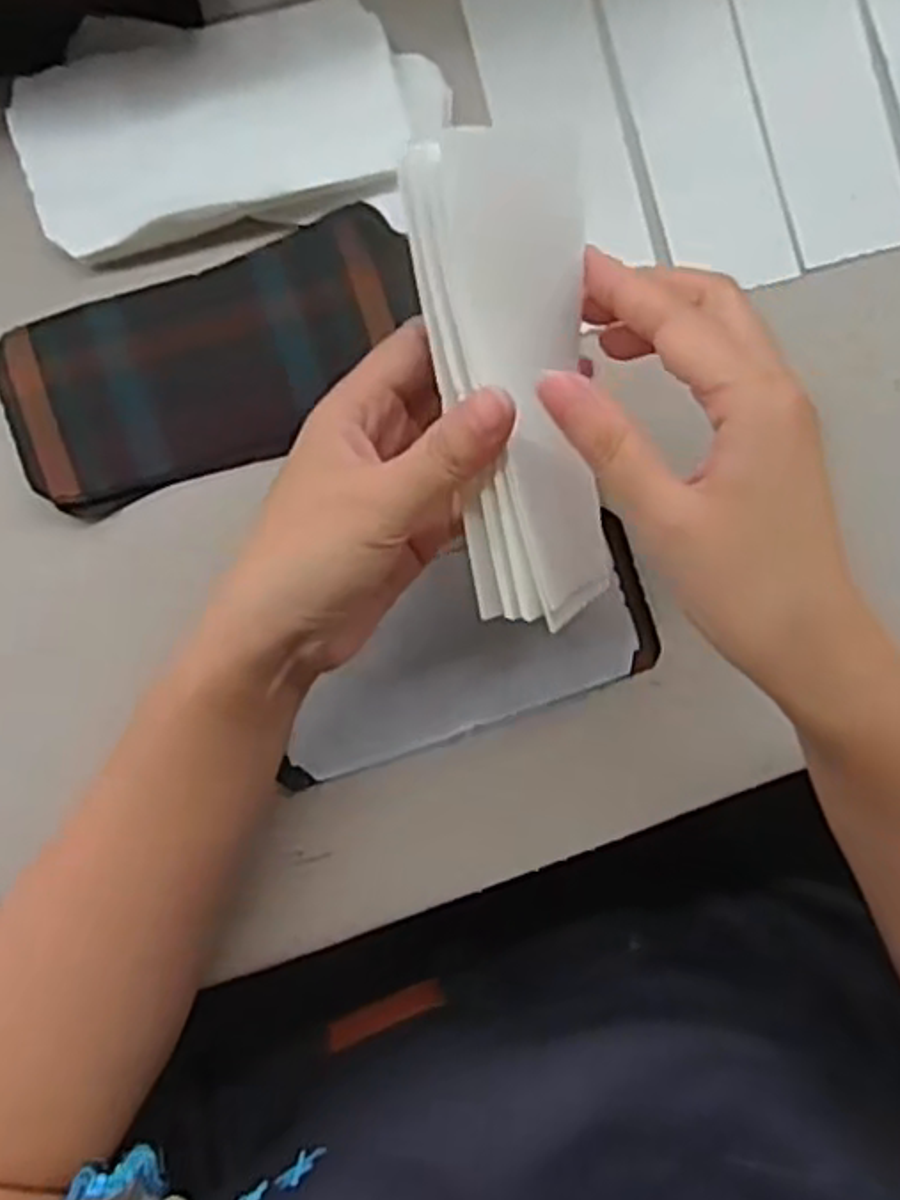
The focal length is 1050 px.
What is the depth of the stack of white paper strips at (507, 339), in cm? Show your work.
Edge pixels: (481, 128), (552, 630)
Actual size ~ 16.7 cm
Apparent size = sqrt((552 - 481)**2 + (630 - 128)**2) = 507 px
Depth = focal length * actual size / apparent size = 1050 * 16.7 / 507 = 34.6 cm
